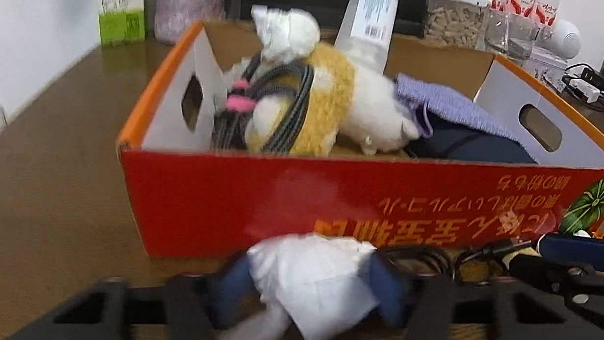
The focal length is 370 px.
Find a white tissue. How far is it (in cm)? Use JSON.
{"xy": [288, 35], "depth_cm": 21.6}
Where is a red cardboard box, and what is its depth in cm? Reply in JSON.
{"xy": [197, 201], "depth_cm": 15.7}
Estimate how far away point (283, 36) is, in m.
0.21
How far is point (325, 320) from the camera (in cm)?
13.3
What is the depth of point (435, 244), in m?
0.20
